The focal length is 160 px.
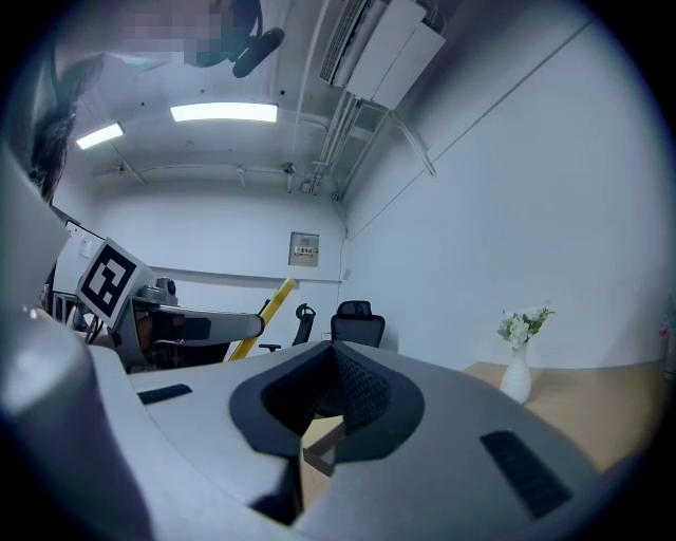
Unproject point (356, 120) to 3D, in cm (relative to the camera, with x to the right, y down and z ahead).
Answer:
(29.2, -186.4, 162.3)

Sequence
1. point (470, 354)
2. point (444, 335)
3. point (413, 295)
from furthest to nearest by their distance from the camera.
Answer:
point (413, 295), point (444, 335), point (470, 354)

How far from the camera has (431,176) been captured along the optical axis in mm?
1036

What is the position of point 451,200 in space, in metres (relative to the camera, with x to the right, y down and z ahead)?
(0.796, -0.440, 0.887)

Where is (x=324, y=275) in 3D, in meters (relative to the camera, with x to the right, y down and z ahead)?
(-0.145, 0.159, 2.485)

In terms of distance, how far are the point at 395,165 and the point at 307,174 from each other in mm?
1416

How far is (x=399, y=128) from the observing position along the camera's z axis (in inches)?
52.30

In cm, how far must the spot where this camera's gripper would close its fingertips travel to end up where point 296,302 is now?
234.9

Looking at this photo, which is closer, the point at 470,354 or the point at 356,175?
the point at 470,354

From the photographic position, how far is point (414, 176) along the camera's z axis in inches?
47.74

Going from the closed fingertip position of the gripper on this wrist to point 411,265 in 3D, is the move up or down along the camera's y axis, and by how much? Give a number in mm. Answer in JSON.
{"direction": "up", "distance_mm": 48}

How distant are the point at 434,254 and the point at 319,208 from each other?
2151 mm

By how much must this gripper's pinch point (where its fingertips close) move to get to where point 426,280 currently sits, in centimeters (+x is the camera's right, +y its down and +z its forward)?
(70.1, 6.3, 98.7)

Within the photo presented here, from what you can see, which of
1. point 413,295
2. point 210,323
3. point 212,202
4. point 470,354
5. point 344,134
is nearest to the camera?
point 210,323

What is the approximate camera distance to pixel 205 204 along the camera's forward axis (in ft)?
6.88

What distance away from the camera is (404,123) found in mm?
1253

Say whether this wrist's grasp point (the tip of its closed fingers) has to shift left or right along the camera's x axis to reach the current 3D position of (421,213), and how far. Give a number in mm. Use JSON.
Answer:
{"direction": "right", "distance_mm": 719}

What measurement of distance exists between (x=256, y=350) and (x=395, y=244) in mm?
2210

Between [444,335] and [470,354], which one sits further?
[444,335]

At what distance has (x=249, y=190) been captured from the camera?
2388 mm

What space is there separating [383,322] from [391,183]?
4.617 feet

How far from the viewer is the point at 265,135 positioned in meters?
1.77

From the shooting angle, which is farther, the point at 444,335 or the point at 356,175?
the point at 356,175

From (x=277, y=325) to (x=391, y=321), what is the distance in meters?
1.61

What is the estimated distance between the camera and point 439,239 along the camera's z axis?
0.99 m

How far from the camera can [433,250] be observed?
3.418 ft

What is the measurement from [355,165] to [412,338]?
2.29 m
